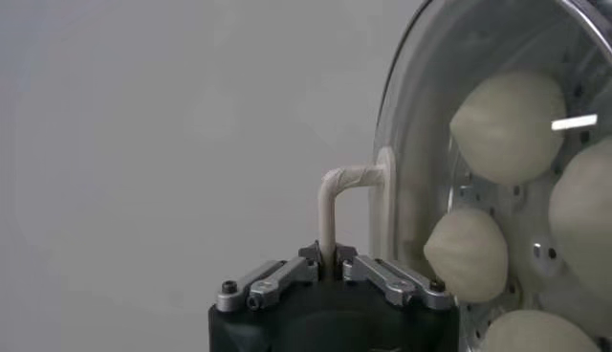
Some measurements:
[request] camera to pixel (112,193) distance pls
I need it in cm. Round it. Number only.
[reply] 50
[request] i need the depth for pixel (142,92)
I need it in cm. Round it. Number only.
[reply] 52
[request] Please tell me the depth of pixel (203,237) as seen from the camera. I need it in cm. Round it. Number only.
[reply] 51
[request] distance from pixel (112,193) to pixel (203,237)? I need it in cm. Round it. Number only.
[reply] 16
